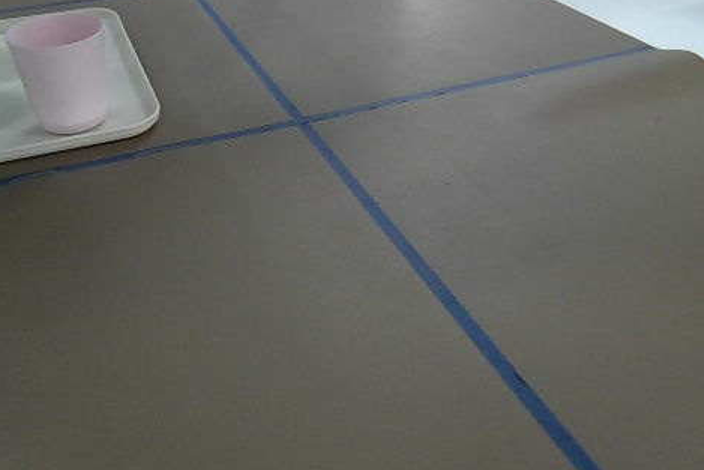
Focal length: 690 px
Input: Grasp planning: width of the pale pink cup seen at (57, 48) in centimeters?
Output: Around 6.5 centimetres.
Input: Give me the longest visible dimension of the pale pink cup seen at (57, 48). Use centimeters.
Output: Around 10.2 centimetres.
Input: Say the depth of the pale pink cup seen at (57, 48). Use centimeters.
Output: Around 53.1 centimetres.
